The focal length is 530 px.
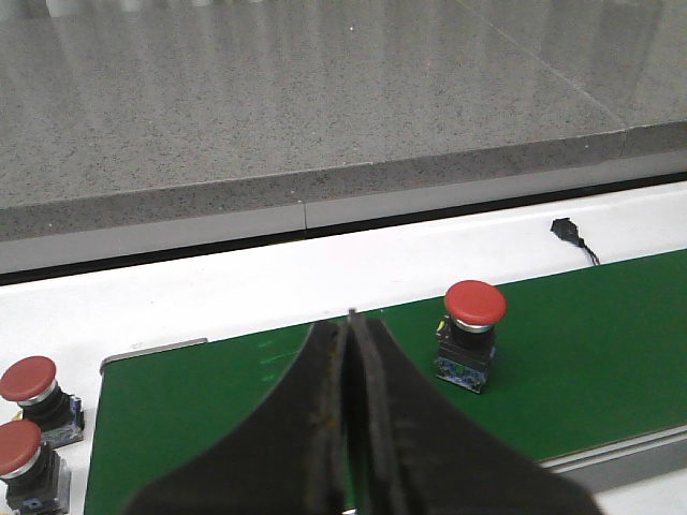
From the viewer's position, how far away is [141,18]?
3.121 feet

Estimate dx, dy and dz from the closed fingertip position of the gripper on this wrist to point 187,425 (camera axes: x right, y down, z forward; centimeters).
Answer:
(-10.6, 9.5, 24.4)

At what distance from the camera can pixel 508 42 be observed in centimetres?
82.0

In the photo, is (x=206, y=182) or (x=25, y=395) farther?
(x=206, y=182)

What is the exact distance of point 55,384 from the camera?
0.397 meters

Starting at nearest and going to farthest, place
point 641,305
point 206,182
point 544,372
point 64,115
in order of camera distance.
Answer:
point 544,372, point 641,305, point 206,182, point 64,115

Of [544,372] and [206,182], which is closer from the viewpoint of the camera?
[544,372]

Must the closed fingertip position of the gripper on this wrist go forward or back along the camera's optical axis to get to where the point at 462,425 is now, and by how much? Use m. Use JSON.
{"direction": "back", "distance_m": 0.046}

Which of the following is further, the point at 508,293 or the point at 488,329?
the point at 508,293

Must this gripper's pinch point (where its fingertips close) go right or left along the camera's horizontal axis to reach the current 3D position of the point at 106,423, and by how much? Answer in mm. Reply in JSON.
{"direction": "left", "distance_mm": 161}

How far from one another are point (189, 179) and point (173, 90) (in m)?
0.227

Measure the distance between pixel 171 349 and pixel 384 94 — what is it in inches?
17.17

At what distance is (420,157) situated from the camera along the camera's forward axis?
0.573 metres

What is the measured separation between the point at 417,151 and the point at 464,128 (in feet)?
0.255

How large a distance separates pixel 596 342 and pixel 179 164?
0.430 meters

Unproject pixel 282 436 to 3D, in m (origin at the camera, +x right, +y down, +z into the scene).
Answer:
(-0.008, 0.025, 0.067)

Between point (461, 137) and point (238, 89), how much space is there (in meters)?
0.309

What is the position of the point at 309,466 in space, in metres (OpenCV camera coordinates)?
(-0.004, 0.026, 0.059)

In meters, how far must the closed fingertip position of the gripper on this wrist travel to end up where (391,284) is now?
0.442

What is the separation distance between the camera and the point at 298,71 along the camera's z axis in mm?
763

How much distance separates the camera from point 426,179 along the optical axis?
590 mm

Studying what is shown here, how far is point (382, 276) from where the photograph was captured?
0.565 m

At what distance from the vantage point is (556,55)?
0.771 meters

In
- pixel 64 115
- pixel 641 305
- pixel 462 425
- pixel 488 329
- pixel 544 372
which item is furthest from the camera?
pixel 64 115

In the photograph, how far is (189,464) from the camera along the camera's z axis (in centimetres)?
6.0

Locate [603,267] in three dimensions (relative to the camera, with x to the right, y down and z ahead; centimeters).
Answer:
(22.6, 2.8, 46.6)

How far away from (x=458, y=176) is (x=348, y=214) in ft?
0.434
